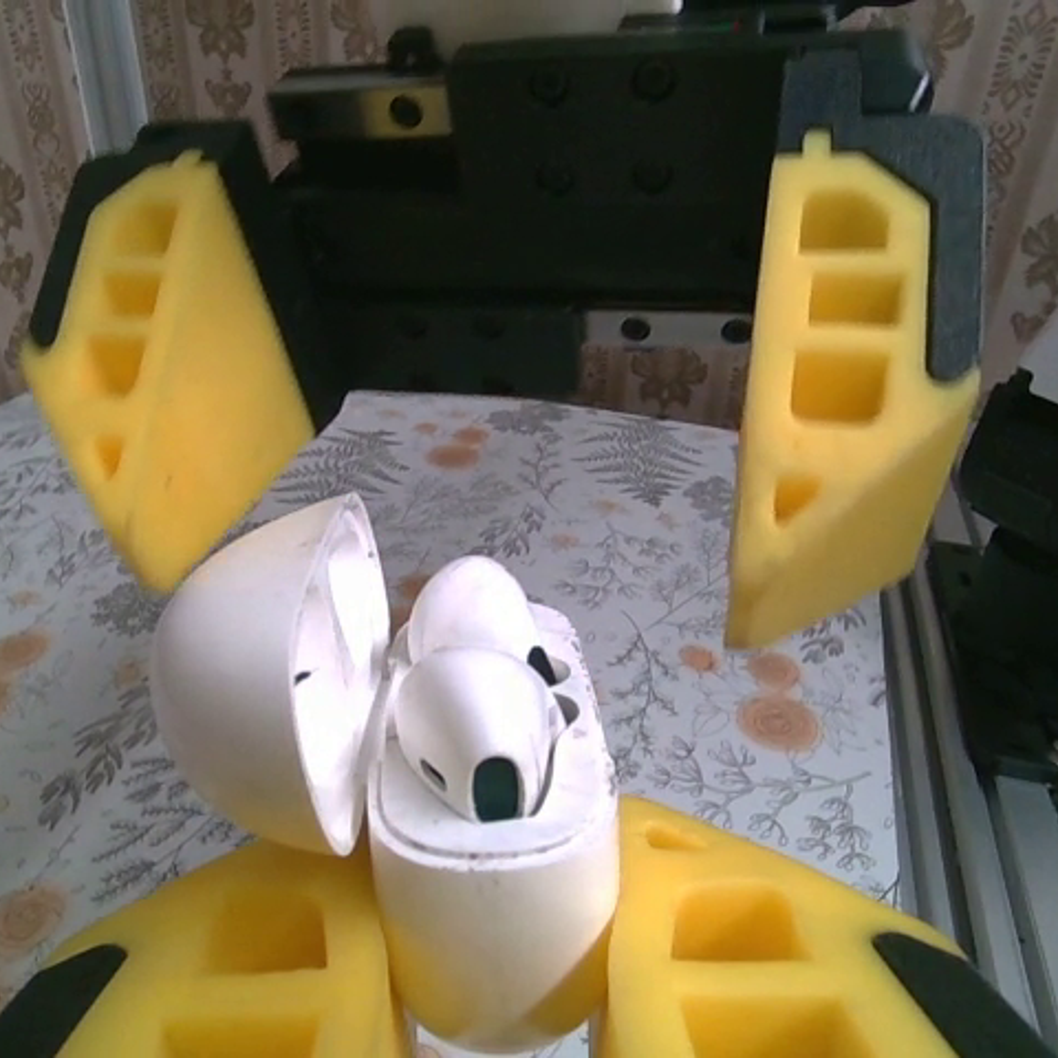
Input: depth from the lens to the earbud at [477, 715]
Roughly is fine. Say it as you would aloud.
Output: Six centimetres.
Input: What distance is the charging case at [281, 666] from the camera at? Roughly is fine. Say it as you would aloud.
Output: Six centimetres.
